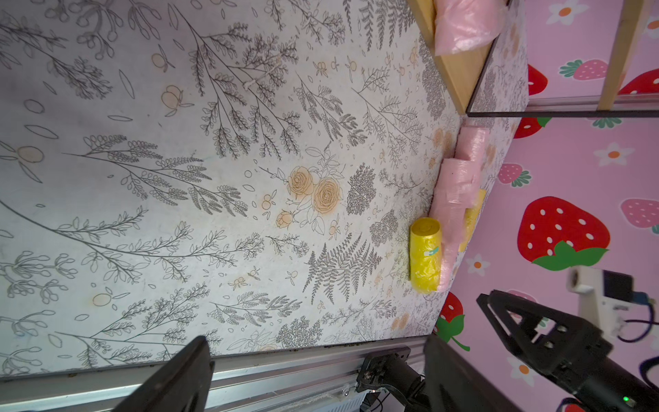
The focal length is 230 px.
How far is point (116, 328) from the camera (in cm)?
16.1
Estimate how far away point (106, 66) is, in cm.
12.5
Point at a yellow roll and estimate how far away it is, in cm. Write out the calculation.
Pixel: (424, 230)
Edge pixels: (425, 217), (425, 293)
Size in pixels = 293 - 217 = 76 px
Real size ≈ 13.5 cm
Distance from the camera = focal length · real size / size in pixels = 230 · 13.5 / 76 = 40.9 cm
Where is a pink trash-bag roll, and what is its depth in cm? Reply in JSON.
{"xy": [470, 22], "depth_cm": 25.0}
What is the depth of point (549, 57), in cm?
55.7
